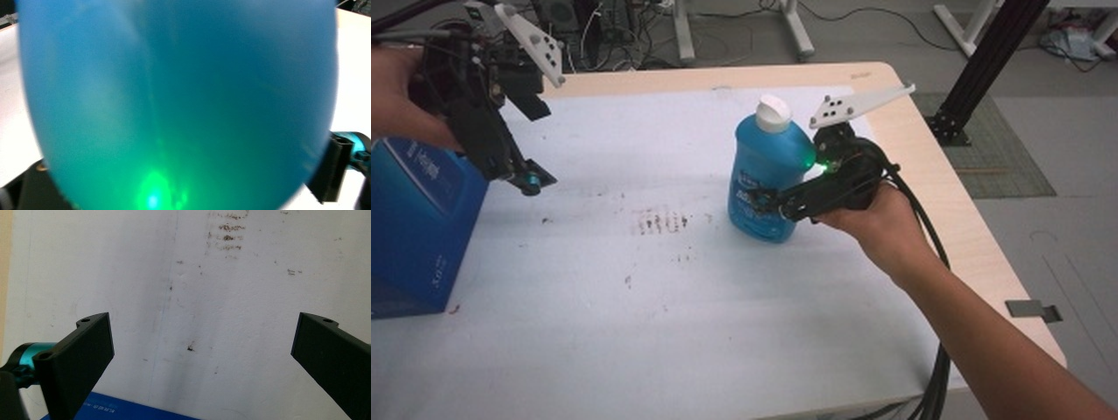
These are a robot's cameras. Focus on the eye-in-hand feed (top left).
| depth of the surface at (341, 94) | 7.8in |
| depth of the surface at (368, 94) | 7.6in |
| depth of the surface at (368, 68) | 8.5in |
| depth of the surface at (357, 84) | 8.0in |
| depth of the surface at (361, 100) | 7.5in |
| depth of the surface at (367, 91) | 7.7in |
